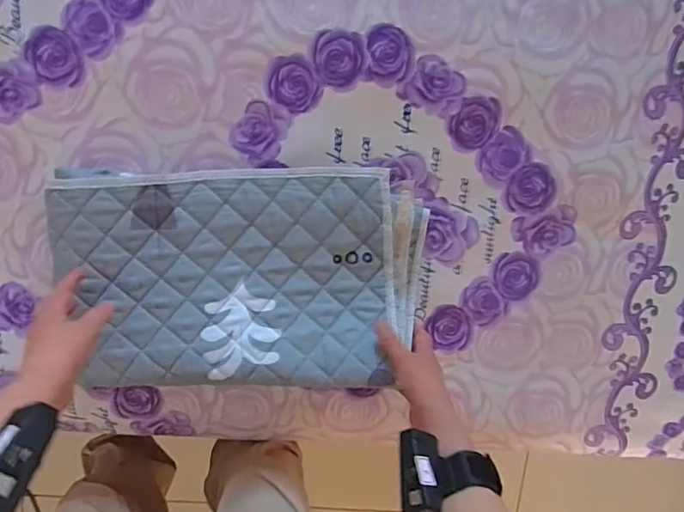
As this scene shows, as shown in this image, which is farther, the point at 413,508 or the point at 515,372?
the point at 515,372

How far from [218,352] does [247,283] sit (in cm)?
8.7

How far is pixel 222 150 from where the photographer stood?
24.79 inches

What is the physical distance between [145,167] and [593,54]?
564 mm

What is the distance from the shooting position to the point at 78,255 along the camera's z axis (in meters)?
0.575

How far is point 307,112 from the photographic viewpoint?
0.619m

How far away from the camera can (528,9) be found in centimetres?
61.4

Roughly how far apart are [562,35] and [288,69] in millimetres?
334

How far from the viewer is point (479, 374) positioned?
2.362 ft

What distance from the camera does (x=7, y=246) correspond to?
2.079 ft

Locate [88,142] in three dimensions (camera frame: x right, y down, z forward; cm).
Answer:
(-30.9, -13.8, 62.0)

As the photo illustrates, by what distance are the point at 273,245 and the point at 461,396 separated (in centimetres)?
34.1

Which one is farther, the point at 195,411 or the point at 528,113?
the point at 195,411

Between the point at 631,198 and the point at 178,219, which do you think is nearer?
the point at 178,219

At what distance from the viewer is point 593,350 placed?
0.715 metres

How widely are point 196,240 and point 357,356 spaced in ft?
0.752

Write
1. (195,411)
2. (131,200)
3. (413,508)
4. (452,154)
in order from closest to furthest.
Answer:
(413,508) < (131,200) < (452,154) < (195,411)

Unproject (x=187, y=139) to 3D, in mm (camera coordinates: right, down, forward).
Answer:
(-188, -142, 622)

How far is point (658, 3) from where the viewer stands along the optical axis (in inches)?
24.50

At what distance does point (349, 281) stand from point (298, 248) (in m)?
0.074

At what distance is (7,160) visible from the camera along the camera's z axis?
0.614 meters

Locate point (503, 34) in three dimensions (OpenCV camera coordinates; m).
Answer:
(0.195, -0.267, 0.616)

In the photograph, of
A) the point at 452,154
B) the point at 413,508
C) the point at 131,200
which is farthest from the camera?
the point at 452,154
